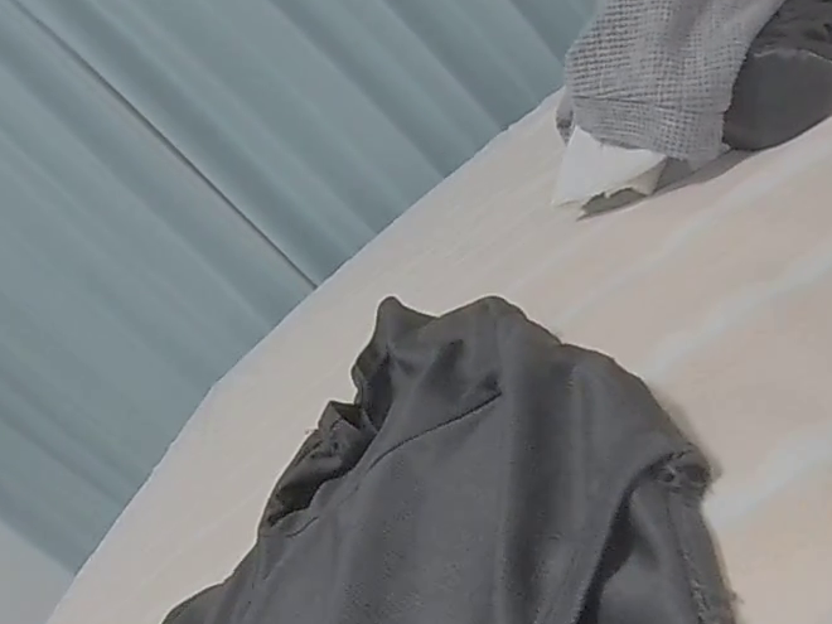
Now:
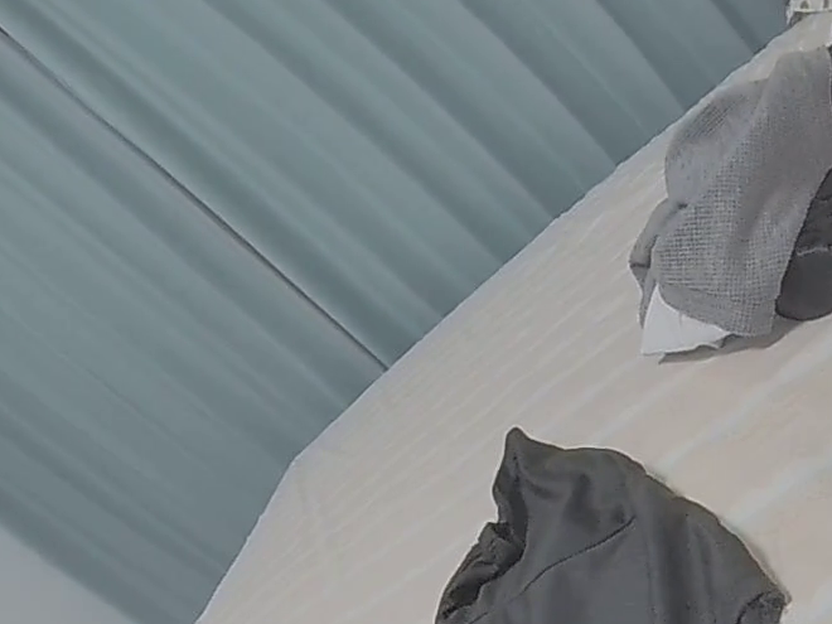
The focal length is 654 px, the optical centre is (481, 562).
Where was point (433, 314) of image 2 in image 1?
[368, 231]
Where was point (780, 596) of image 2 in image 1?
[701, 464]
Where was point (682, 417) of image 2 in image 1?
[594, 265]
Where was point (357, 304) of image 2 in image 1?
[293, 223]
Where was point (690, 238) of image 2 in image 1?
[612, 33]
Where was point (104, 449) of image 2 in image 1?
[23, 372]
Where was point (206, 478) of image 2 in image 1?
[129, 406]
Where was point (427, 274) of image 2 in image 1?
[368, 192]
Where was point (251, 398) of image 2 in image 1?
[177, 321]
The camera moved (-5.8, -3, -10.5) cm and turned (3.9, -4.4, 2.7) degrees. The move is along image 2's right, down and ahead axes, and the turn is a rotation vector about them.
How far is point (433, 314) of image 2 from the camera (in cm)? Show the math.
Same point in image 1: (368, 231)
Lens distortion: too large to triangulate
Estimated depth: about 168.0 cm
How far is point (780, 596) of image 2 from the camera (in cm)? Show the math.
Same point in image 1: (701, 464)
Lens distortion: too large to triangulate
Estimated depth: about 24.9 cm
